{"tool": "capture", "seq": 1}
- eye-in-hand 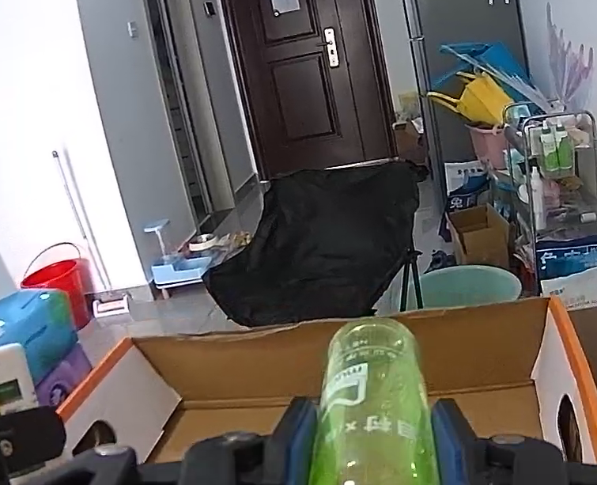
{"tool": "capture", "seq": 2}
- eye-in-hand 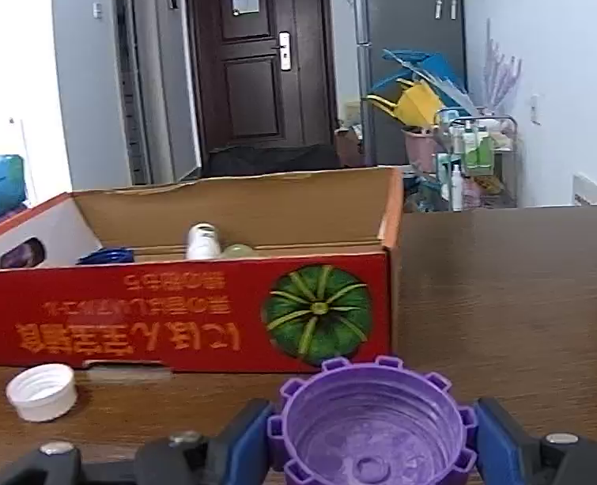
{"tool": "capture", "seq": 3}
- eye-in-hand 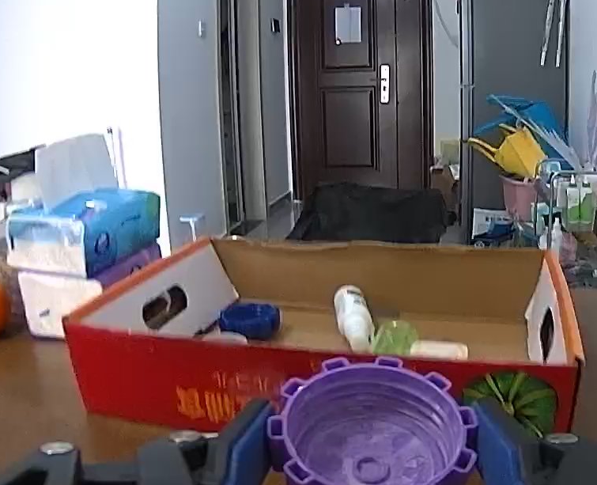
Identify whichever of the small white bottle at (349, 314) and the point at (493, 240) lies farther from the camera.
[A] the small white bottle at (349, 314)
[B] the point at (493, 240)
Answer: [B] the point at (493, 240)
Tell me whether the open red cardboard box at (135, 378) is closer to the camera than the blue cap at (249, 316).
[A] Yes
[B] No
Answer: [A] Yes
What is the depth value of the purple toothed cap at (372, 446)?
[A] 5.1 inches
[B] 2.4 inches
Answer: [A] 5.1 inches
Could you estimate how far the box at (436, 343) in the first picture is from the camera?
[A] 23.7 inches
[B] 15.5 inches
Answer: [B] 15.5 inches
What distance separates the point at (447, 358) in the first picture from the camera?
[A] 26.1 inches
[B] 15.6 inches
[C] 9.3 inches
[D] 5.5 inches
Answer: [B] 15.6 inches
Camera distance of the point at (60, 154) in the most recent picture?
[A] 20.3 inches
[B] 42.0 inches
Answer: [A] 20.3 inches
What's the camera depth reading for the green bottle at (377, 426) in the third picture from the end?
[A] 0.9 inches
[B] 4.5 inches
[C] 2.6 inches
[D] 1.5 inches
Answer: [B] 4.5 inches
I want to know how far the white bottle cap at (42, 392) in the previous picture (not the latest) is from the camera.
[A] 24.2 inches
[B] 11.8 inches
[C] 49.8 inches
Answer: [B] 11.8 inches
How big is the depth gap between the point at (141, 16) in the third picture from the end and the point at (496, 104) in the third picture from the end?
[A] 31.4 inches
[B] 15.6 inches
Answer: [A] 31.4 inches
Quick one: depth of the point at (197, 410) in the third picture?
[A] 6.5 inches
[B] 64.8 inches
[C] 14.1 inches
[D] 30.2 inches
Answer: [C] 14.1 inches
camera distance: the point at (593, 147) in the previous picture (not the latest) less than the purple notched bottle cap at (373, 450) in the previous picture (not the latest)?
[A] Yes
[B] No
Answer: [B] No
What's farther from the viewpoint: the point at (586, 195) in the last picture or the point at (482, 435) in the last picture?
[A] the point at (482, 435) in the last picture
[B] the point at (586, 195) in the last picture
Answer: [B] the point at (586, 195) in the last picture
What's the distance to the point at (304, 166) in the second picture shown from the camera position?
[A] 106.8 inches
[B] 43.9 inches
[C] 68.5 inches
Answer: [C] 68.5 inches
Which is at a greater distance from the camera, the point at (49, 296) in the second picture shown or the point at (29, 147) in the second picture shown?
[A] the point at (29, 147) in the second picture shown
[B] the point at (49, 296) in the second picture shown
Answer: [A] the point at (29, 147) in the second picture shown
